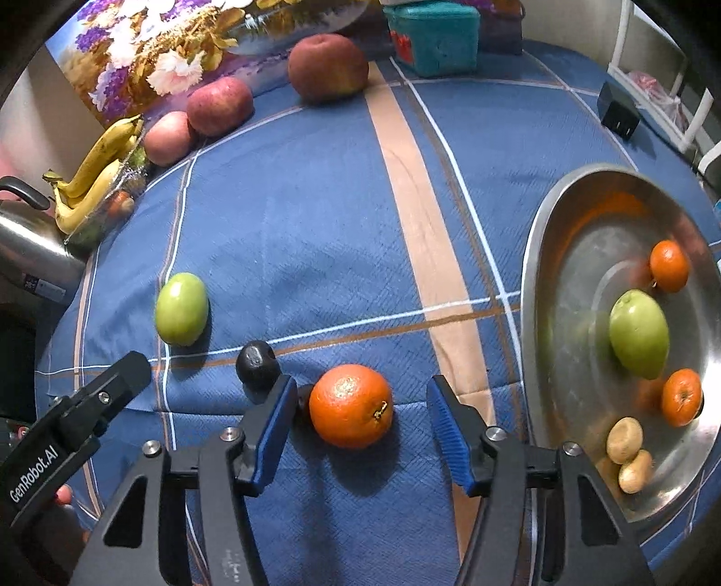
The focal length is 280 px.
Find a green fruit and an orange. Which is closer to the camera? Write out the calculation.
Green fruit: pixel (181, 308), depth ≈ 14.8 cm
Orange: pixel (351, 401), depth ≈ 11.0 cm
Comparison: 11.0 < 14.8
Closer: orange
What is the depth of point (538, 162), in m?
0.150
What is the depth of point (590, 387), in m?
0.112
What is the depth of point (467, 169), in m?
0.158
